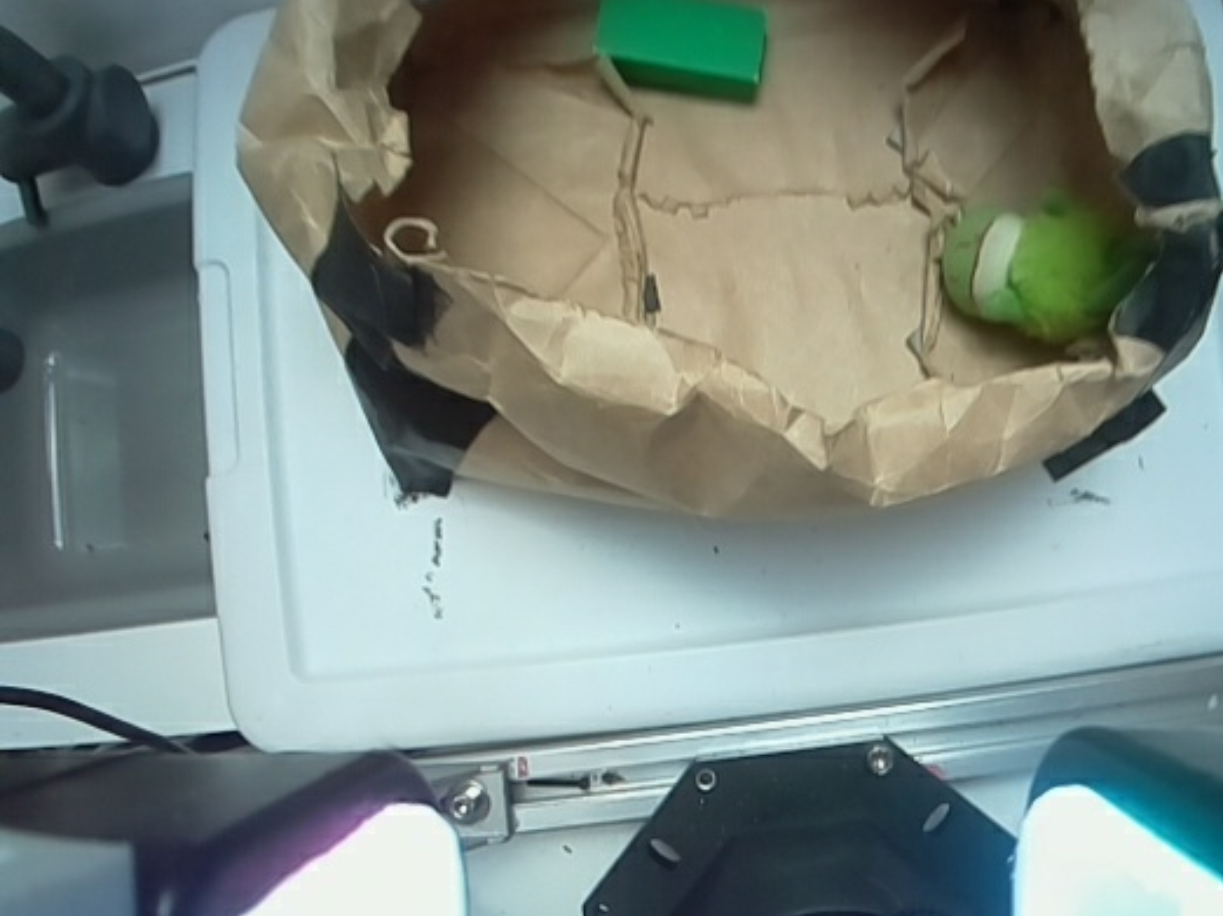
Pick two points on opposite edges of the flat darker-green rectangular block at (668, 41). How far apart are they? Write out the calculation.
Actual size ≈ 6.4 cm
Opposite edges: (596, 29), (764, 57)
Size in pixels = √((764 - 596)² + (57 - 29)²) = 170 px
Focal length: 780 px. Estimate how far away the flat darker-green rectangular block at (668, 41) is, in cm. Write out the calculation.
Distance from the camera = focal length · actual size / size in pixels = 780 · 6.4 / 170 = 29.4 cm
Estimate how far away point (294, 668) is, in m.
0.281
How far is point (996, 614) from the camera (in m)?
0.285
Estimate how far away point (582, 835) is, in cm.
28.0
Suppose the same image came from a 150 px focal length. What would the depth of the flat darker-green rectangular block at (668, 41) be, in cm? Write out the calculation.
Distance from the camera = focal length · actual size / size in pixels = 150 · 6.4 / 170 = 5.6 cm
